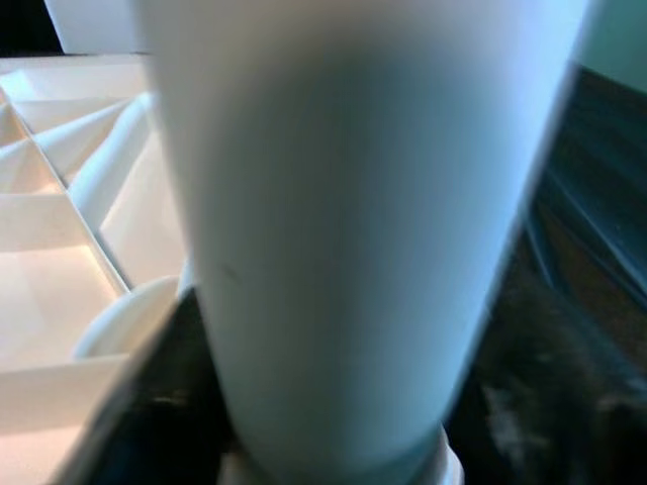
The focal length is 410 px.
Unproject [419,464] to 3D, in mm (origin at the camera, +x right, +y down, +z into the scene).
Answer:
(15, 34, 62)

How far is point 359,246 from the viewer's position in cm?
5.0

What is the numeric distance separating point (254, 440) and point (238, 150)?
4.2 centimetres

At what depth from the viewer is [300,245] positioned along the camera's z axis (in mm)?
51

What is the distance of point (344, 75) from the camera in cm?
4.2

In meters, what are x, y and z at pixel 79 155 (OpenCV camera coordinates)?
(-0.140, -0.048, 0.230)

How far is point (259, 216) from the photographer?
0.168ft

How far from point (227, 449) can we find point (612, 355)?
5.8cm

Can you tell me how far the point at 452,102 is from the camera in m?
0.044

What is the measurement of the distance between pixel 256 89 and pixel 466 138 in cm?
2.5

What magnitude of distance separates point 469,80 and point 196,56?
0.105 feet

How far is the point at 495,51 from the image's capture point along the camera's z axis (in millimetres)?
44

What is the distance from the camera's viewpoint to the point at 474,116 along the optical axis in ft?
0.152

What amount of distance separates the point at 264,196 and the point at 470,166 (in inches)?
1.00

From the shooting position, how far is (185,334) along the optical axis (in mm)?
62

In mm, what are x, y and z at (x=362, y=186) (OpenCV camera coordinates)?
(4, -6, 46)

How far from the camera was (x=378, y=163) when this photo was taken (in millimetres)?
45
